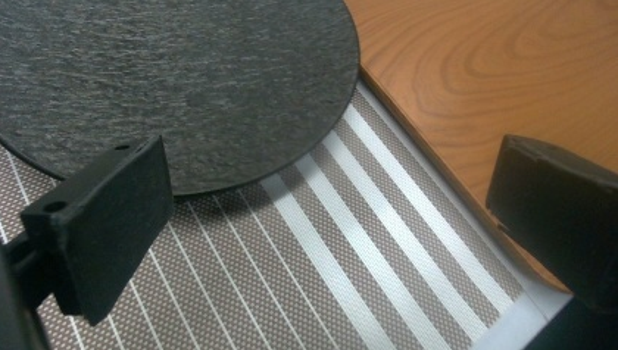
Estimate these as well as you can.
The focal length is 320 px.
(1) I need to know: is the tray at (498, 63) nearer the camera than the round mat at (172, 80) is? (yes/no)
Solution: no
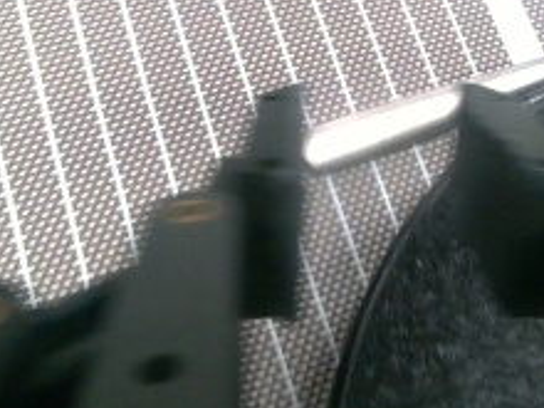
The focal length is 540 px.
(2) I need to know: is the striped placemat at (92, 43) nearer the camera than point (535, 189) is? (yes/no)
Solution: no
